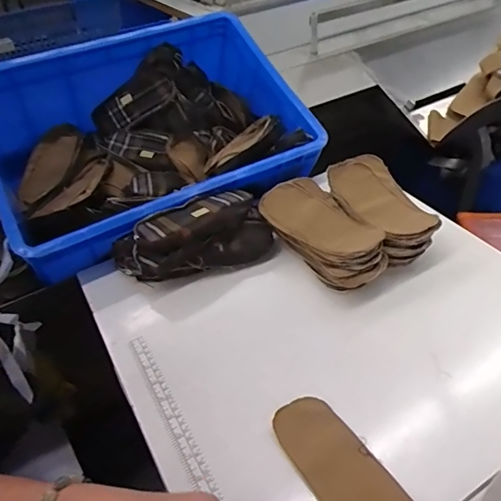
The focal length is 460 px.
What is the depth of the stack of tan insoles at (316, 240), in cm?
65.8
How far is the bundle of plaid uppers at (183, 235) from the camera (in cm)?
67.1
